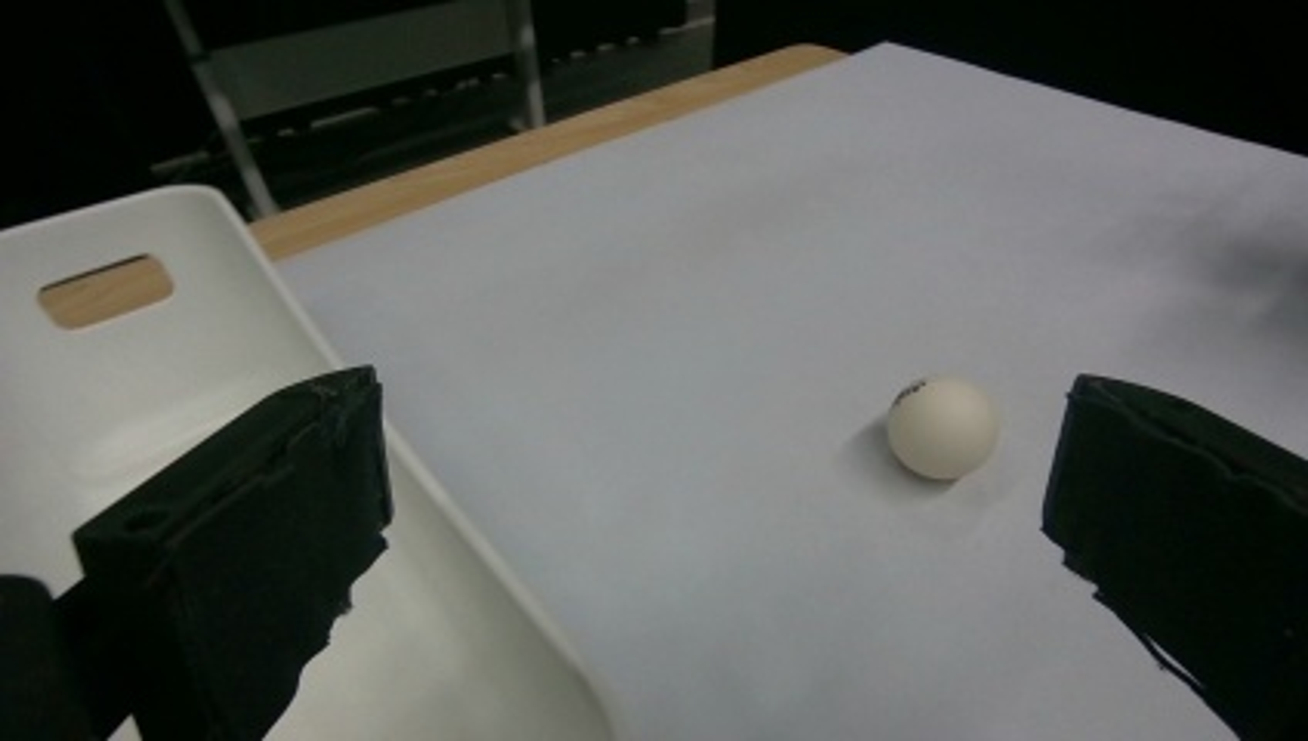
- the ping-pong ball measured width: 38 millimetres.
